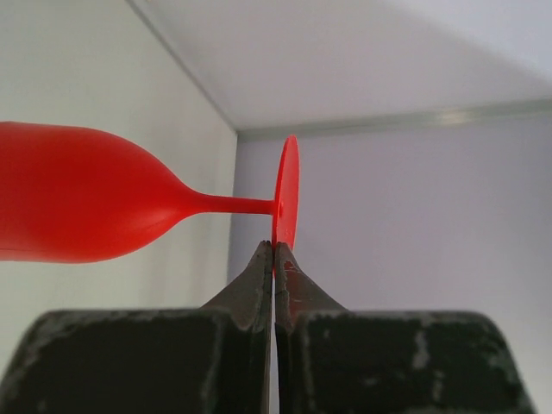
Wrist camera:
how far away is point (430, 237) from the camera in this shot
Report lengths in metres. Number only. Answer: 0.857
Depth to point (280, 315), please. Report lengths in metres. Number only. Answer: 0.071
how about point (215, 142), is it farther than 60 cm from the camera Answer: yes
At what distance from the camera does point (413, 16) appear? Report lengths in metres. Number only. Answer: 0.604
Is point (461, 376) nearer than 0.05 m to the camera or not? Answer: yes
